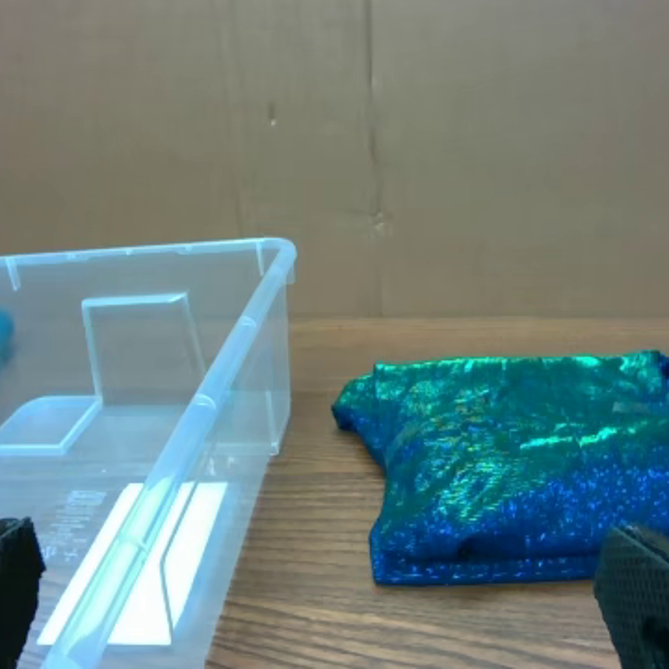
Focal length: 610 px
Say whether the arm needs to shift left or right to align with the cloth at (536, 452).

right

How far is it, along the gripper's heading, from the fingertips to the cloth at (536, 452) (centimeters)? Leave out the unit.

20.0

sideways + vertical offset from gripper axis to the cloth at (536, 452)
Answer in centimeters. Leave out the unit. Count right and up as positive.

11.8, -12.5

